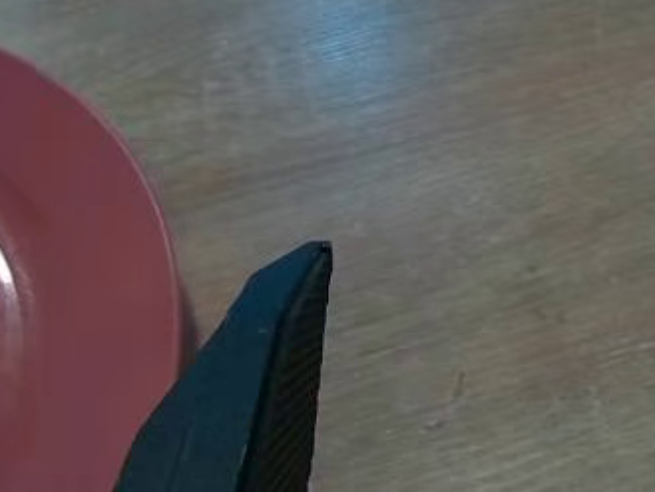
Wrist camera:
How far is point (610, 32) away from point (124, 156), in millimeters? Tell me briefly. The distance of point (610, 32) from point (124, 156) is about 181 millimetres.
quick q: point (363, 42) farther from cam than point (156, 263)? yes
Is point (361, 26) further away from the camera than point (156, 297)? yes
